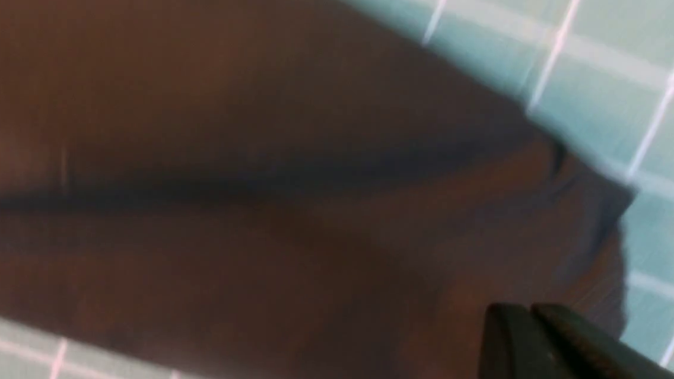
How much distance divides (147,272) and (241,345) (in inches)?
1.95

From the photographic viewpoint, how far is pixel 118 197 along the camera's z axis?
21.6cm

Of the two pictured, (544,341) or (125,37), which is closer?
(544,341)

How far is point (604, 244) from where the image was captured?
0.694 feet

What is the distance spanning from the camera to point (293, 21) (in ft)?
0.662

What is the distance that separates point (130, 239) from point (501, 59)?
16.2 cm

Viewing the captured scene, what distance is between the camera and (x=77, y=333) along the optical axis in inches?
8.79

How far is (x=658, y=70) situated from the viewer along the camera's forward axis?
20.1cm

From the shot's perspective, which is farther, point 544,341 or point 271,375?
point 271,375

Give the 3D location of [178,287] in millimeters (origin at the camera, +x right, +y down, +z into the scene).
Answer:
(-66, 41, 222)

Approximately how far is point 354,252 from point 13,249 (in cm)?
13.8

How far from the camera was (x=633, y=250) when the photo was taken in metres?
0.211

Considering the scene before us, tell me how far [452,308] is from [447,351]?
1.9 centimetres

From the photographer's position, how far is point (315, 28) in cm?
20.3

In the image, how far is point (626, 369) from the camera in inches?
3.32

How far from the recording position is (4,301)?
0.217 metres

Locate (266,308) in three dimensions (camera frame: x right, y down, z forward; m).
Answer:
(-0.030, 0.050, 0.224)

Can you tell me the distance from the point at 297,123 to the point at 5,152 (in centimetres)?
11.3

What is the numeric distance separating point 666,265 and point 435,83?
115mm

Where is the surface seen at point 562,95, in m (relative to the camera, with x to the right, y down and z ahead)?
(0.084, -0.035, 0.202)
